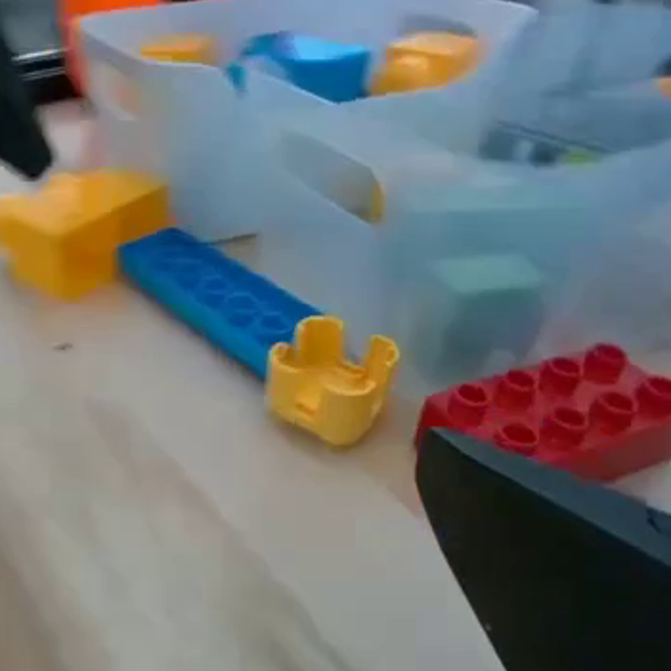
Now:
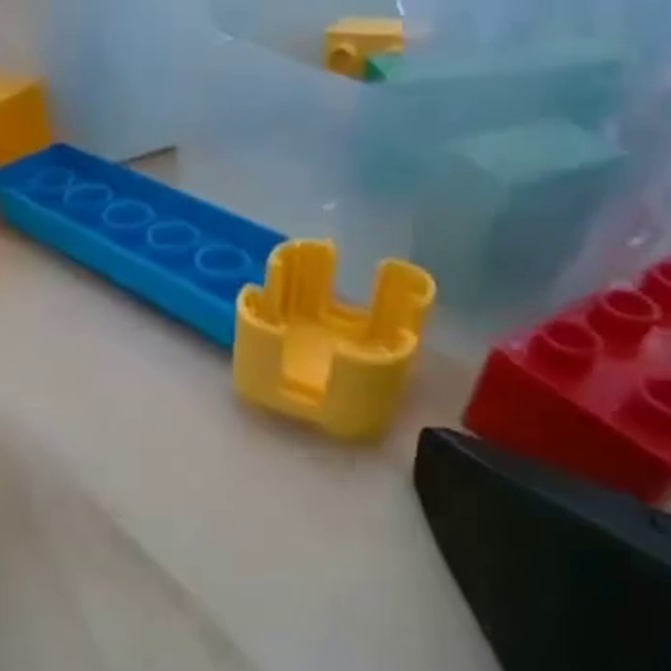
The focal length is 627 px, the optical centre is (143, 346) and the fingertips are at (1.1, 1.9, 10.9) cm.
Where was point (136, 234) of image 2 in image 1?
[217, 298]
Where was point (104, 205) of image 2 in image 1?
[198, 276]
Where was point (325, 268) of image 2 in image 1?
[336, 336]
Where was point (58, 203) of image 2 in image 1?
[167, 270]
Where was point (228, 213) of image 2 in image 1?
[282, 291]
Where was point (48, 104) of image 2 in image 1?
[169, 200]
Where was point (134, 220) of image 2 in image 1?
[217, 289]
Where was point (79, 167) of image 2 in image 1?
[185, 246]
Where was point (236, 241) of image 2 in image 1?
[284, 311]
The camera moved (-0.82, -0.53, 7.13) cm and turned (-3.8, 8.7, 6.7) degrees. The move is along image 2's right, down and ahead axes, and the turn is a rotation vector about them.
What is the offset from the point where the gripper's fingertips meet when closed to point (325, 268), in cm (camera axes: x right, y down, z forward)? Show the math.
In image 1: (336, 336)
Lens distortion: small
Without the rotation = (336, 336) rotated by (3.8, -8.7, -6.7) degrees = (232, 279)
Disparity in x = 232 - 325 = -93 px
Pixels from centre = 232 - 143 = 89 px
Depth = (focal length * move right - pixels from centre * move ahead) / disparity = (627 * (-0.82) - 89 * 7.13) / (-93) = (-514.14 - 634.57) / (-93) = -1148.71 / (-93) = 12.4 cm
Right of the camera = (x - centre x) * depth / focal length = (325 - 143) * 12.4 / 627 = 3.6 cm
Down from the camera = (y - centre y) * depth / focal length = (268 - 346) * 12.4 / 627 = -1.5 cm
From the fingertips = (right, down, depth) - fingertips = (3.6, -1.5, 12.4) - (1.1, 1.9, 10.9) = (2.5, -3.4, 1.5) cm
Is that point where the fingertips would close? no
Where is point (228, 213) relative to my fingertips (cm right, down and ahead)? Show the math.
In image 1: (282, 291)
Lens distortion: small
Without the rotation = (282, 291) rotated by (3.8, -8.7, -6.7) degrees = (176, 240)
Disparity in x = 176 - 228 = -52 px
Pixels from centre = 176 - 143 = 33 px
Depth = (focal length * move right - pixels from centre * move ahead) / disparity = (627 * (-0.82) - 33 * 7.13) / (-52) = (-514.14 - 235.29) / (-52) = -749.43 / (-52) = 14.4 cm
Right of the camera = (x - centre x) * depth / focal length = (228 - 143) * 14.4 / 627 = 2.0 cm
Down from the camera = (y - centre y) * depth / focal length = (213 - 346) * 14.4 / 627 = -3.1 cm
From the fingertips = (right, down, depth) - fingertips = (2.0, -3.1, 14.4) - (1.1, 1.9, 10.9) = (0.9, -5.0, 3.5) cm
Is that point where the fingertips would close? no
